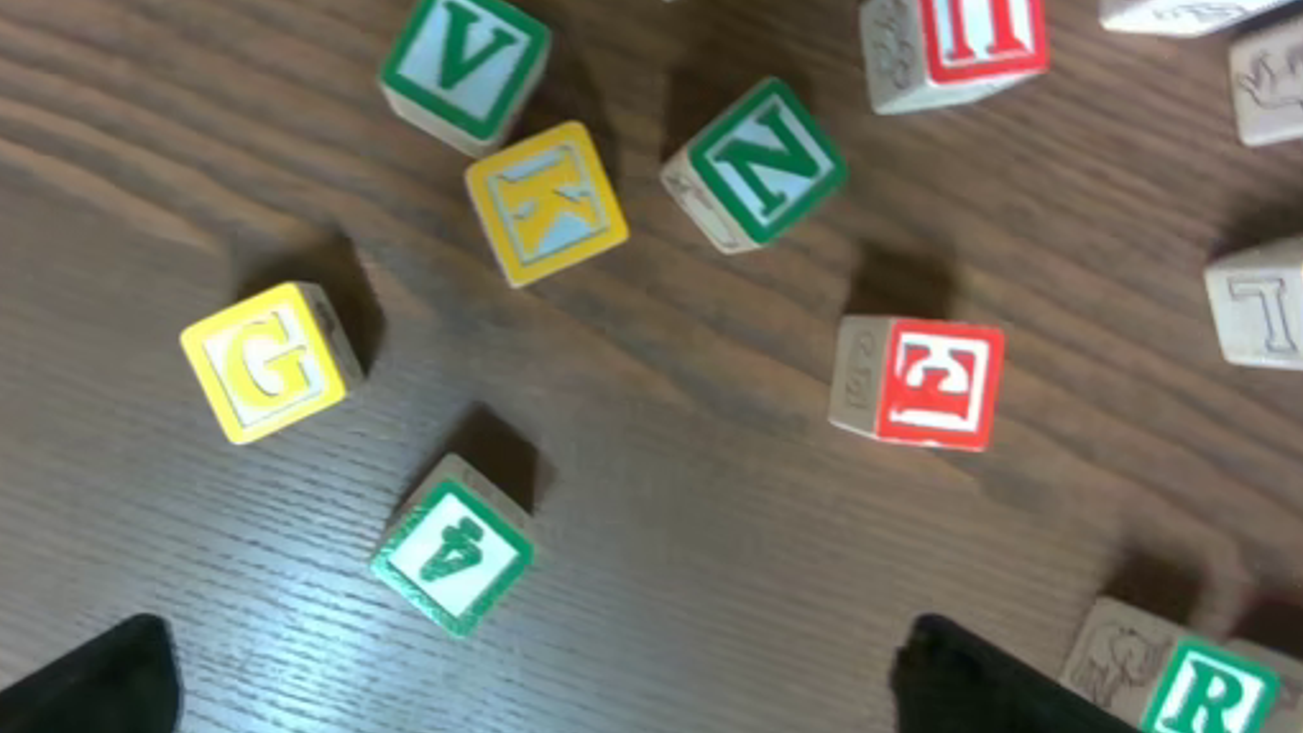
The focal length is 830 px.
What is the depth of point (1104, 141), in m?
0.228
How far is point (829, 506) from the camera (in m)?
0.233
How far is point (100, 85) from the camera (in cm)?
21.6
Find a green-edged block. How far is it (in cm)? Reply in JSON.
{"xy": [453, 560], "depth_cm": 19.8}
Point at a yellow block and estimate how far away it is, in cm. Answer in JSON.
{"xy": [537, 187], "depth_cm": 19.3}
